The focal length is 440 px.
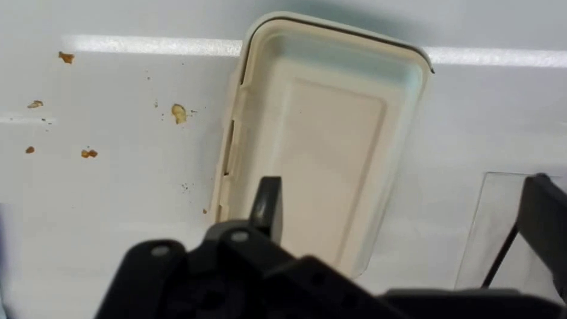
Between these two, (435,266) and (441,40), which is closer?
(441,40)

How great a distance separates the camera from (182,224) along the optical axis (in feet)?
1.56

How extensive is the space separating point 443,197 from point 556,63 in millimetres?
164

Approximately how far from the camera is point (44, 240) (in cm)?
49.3

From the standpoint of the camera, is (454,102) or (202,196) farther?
(202,196)

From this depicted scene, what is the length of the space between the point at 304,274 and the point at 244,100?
0.27m

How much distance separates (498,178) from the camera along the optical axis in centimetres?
43.4

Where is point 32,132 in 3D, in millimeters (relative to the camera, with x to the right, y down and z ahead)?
(-237, -26, 439)

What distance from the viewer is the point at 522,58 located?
0.38 metres

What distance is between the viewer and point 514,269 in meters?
0.48

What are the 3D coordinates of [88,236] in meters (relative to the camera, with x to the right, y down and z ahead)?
(-0.206, 0.081, 0.488)

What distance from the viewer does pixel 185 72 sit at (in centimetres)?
40.6

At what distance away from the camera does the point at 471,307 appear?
0.09 metres

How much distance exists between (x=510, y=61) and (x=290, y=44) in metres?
0.20

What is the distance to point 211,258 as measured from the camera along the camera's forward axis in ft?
0.38

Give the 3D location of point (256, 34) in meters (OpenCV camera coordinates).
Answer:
(-0.021, -0.098, 0.347)

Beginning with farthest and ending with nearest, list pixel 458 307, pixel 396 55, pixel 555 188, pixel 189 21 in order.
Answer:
pixel 189 21 → pixel 396 55 → pixel 555 188 → pixel 458 307

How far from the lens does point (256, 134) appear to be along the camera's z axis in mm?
368

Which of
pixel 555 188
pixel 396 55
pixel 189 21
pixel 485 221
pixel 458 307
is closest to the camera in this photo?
pixel 458 307

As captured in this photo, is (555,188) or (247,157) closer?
(555,188)

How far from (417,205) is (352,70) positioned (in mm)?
180

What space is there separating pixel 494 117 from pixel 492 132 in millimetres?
16

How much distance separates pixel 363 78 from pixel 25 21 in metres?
0.29
